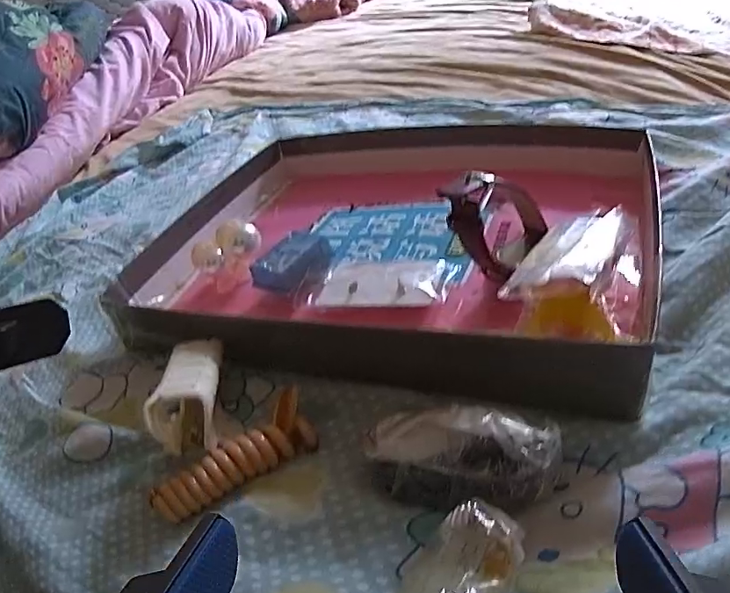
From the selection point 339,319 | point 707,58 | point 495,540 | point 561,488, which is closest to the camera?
point 495,540

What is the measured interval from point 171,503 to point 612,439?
0.181 metres

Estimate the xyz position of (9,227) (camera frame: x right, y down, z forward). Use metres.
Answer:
(-0.497, -0.115, 0.633)

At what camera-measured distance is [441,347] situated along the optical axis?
21.1cm

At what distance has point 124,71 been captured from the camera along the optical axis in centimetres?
88.4

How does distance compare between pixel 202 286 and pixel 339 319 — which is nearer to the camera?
pixel 339 319

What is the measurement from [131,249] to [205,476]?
12.00 inches

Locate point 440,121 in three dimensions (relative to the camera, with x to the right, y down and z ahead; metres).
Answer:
(0.072, -0.179, 0.526)

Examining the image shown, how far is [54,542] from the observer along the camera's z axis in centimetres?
20.7

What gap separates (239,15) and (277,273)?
1209 mm

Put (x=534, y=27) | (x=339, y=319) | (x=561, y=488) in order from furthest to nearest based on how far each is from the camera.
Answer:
(x=534, y=27), (x=339, y=319), (x=561, y=488)

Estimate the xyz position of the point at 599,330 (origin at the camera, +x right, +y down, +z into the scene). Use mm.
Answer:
(99, 13, 213)

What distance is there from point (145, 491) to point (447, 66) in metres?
0.673

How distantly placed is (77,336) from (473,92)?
487mm

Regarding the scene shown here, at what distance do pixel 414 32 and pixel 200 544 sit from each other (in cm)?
109.2

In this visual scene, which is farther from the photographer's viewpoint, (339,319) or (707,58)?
(707,58)

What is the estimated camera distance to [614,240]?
0.734ft

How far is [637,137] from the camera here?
1.095ft

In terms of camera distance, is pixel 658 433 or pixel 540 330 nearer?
pixel 658 433

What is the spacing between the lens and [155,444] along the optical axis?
0.243m

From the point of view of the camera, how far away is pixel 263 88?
2.733 ft

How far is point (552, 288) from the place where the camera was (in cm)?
20.2

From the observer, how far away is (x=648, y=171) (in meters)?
0.299
